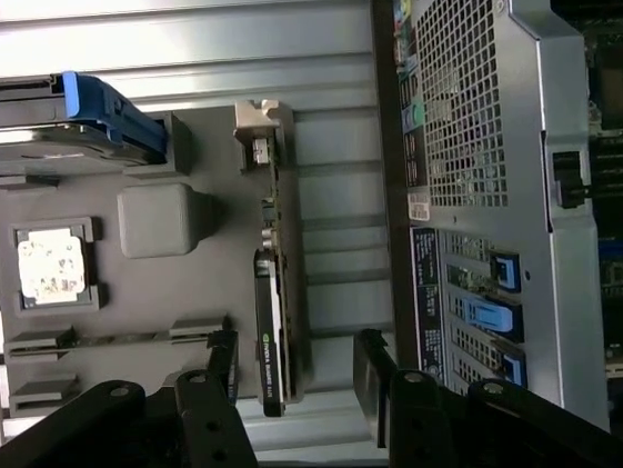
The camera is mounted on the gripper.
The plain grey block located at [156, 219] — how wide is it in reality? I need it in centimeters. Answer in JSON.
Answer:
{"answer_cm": 3.0}
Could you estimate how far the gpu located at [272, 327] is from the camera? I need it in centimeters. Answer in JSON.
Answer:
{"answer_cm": 23.9}
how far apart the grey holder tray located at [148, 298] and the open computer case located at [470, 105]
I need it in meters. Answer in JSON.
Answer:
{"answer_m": 0.243}
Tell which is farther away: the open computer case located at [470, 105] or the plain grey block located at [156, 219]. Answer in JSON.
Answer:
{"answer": "open computer case"}
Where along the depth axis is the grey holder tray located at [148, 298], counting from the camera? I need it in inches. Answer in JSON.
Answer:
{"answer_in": 12.4}
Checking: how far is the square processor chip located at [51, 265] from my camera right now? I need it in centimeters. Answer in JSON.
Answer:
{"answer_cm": 29.5}
